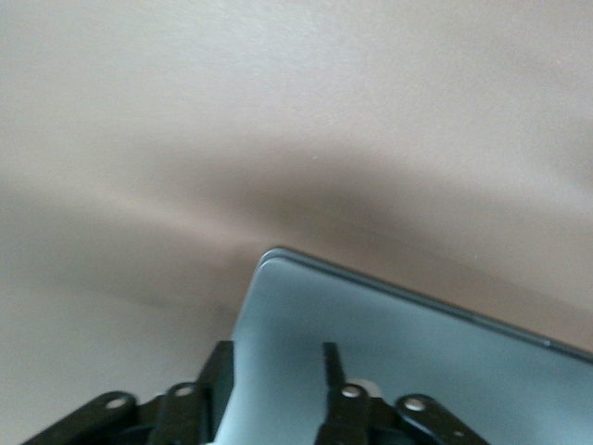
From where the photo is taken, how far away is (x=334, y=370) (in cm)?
13.3

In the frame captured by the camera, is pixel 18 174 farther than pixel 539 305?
No

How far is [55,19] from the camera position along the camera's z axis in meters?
0.158

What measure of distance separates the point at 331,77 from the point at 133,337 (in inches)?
7.16

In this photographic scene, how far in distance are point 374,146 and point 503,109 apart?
65 mm

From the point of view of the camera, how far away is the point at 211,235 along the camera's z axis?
192mm

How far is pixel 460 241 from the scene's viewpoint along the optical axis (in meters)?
0.197

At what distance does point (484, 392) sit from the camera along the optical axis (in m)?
0.225

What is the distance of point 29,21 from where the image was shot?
0.159 metres

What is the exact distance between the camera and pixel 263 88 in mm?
170

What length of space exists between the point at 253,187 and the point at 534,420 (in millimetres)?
236

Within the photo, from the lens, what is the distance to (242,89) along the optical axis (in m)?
0.170

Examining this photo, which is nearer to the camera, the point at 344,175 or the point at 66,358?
the point at 344,175

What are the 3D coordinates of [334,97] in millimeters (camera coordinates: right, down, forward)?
(17, -62, 172)

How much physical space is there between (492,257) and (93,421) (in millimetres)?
198

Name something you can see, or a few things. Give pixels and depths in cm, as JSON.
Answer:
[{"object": "lid", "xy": [418, 362], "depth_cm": 21.5}]

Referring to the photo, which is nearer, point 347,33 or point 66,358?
point 347,33

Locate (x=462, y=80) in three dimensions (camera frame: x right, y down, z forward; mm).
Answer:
(78, -70, 171)
